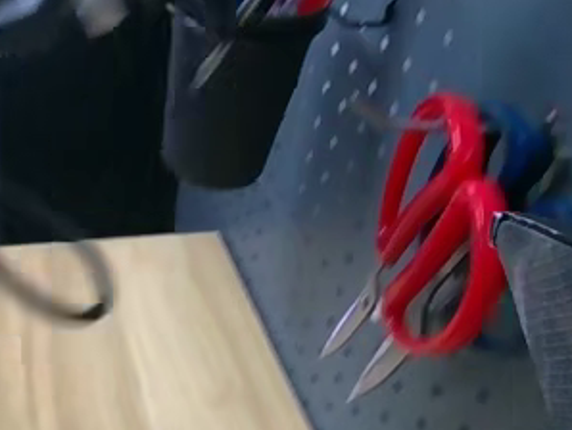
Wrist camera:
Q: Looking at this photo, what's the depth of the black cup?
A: 37.1 centimeters.
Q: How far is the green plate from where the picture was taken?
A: I can't find the green plate in this picture.
